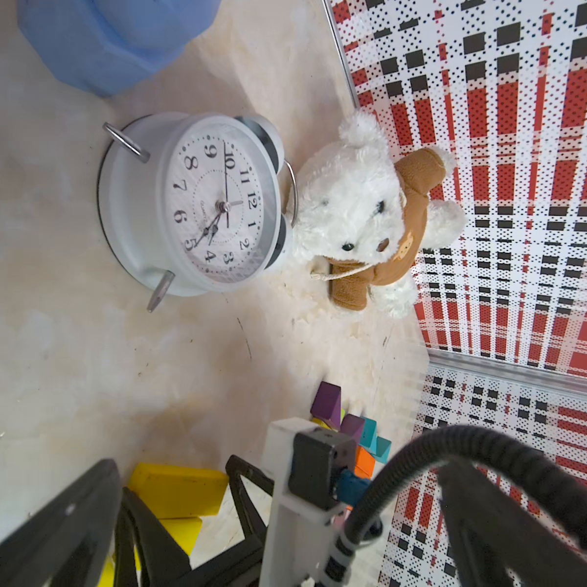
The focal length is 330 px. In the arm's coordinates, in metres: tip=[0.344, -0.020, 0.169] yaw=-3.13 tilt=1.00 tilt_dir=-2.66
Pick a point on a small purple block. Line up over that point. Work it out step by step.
Small purple block: pixel (327, 402)
Going straight down, the gripper lands at: (57, 375)
Gap right in the image ≈ 0.288 m
Gap up in the image ≈ -0.104 m
Image right, in the arm's axes = (cos(yaw), sin(yaw)) = (cos(-3.13), sin(-3.13)) = (-1.000, -0.012)
Image up, in the arm's axes = (-sin(yaw), cos(yaw)) = (0.012, -1.000)
Move = gap right × image right + gap up × image up = 0.288 × (-1.000, -0.012) + (-0.104) × (0.012, -1.000) = (-0.289, 0.101) m
Goal = tip + move = (0.344, -0.020) + (-0.289, 0.101) = (0.055, 0.081) m
Length of the move = √((-0.289)² + 0.101²) = 0.306 m
Lined up already (within 0.02 m)? 0.306 ≥ 0.02, so no
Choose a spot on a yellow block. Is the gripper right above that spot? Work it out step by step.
Yellow block: pixel (181, 492)
Going straight down, the gripper lands at: (57, 375)
Gap right in the image ≈ 0.071 m
Gap up in the image ≈ -0.099 m
Image right, in the arm's axes = (cos(yaw), sin(yaw)) = (cos(-3.13), sin(-3.13)) = (-1.000, -0.012)
Image up, in the arm's axes = (-sin(yaw), cos(yaw)) = (0.012, -1.000)
Move = gap right × image right + gap up × image up = 0.071 × (-1.000, -0.012) + (-0.099) × (0.012, -1.000) = (-0.072, 0.098) m
Goal = tip + move = (0.344, -0.020) + (-0.072, 0.098) = (0.272, 0.078) m
Length of the move = √((-0.072)² + 0.098²) = 0.122 m
Lined up (within 0.02 m)? 0.122 ≥ 0.02, so no
